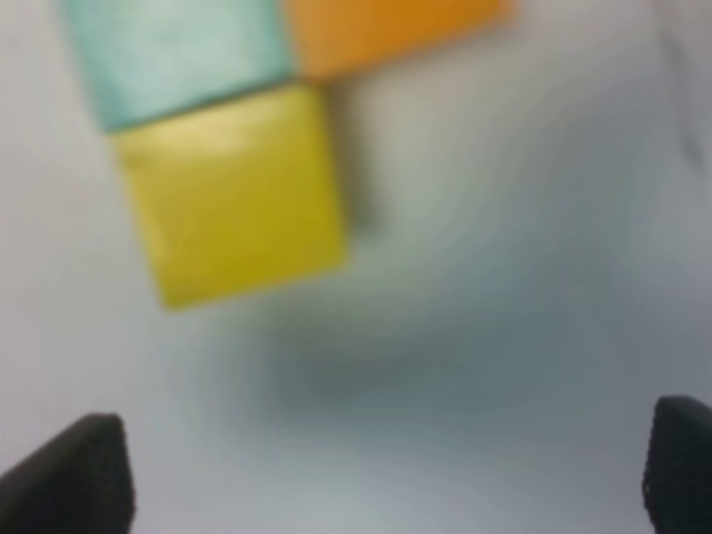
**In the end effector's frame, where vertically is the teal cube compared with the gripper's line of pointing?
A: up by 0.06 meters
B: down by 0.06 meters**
A

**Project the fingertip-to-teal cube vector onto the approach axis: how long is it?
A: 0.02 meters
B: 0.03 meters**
B

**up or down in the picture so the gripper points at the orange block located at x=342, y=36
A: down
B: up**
B

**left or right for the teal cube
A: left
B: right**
A

